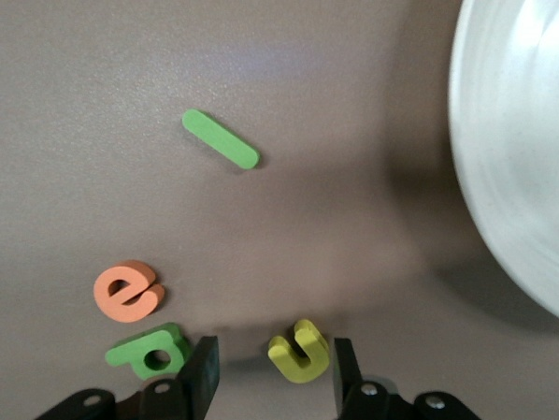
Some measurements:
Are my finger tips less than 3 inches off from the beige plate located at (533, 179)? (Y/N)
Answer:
N
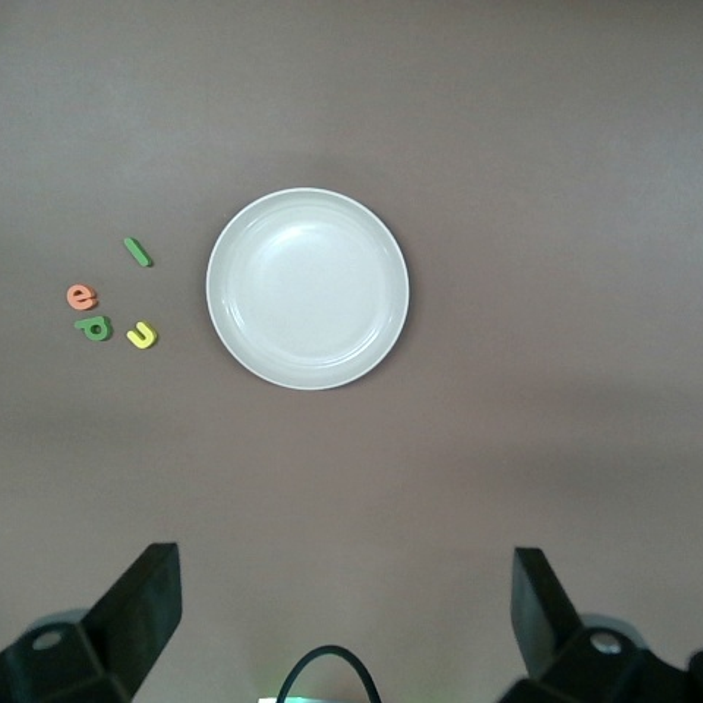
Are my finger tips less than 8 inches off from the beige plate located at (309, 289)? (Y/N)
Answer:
N
